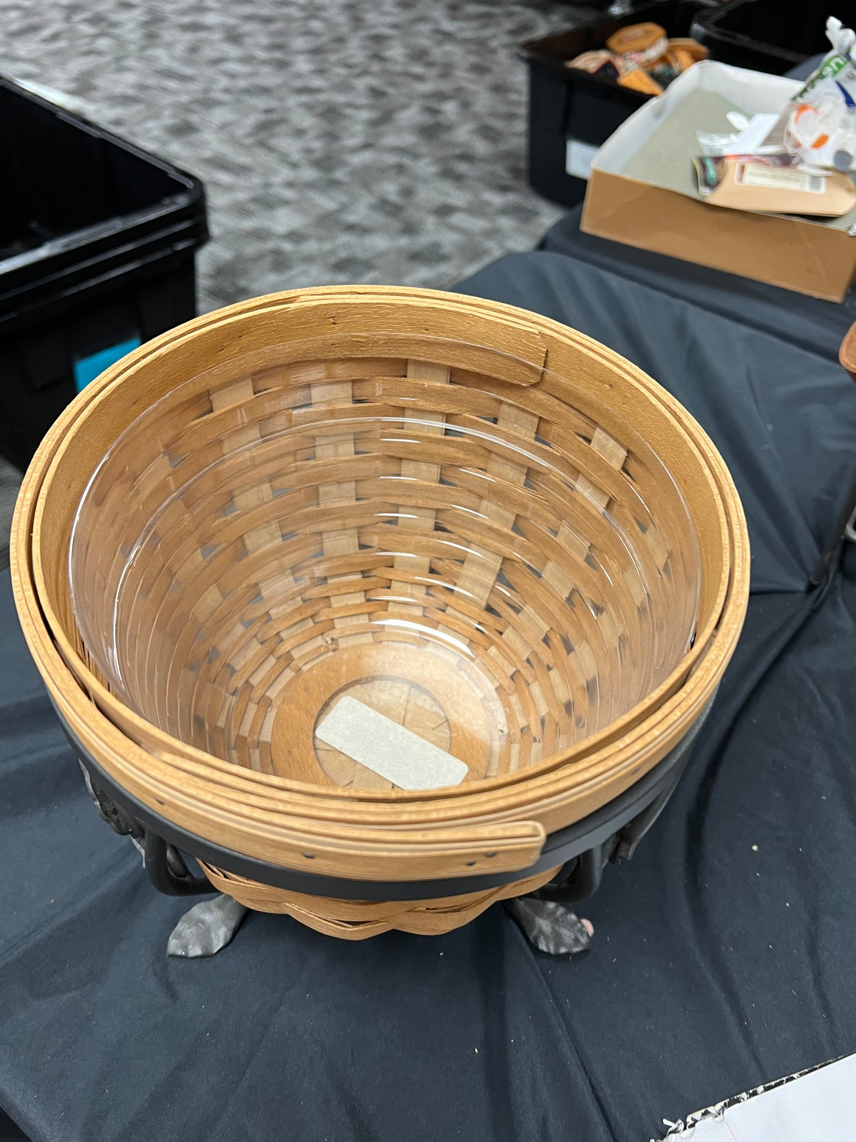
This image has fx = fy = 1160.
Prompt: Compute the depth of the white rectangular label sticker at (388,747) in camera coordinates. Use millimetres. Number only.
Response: 610

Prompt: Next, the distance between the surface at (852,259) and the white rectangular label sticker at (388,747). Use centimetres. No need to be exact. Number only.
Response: 49

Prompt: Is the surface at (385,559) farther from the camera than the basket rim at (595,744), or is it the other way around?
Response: surface at (385,559)

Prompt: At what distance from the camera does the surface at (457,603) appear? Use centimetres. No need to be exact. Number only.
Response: 68

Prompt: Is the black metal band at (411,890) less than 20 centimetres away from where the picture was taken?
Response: nope

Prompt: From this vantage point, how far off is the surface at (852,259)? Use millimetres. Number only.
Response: 815

